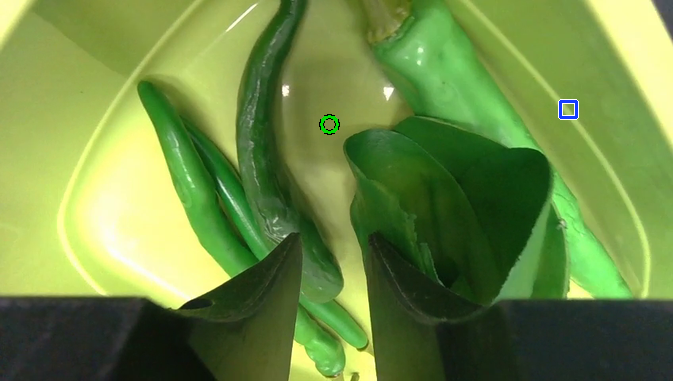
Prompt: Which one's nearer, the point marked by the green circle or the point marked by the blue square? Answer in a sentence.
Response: Checking the point marked by the green circle against the point marked by the blue square, the one with less depth is the point marked by the blue square.

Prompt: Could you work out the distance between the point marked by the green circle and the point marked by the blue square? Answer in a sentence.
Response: Going straight from the point marked by the green circle to the point marked by the blue square covers 95 mm.

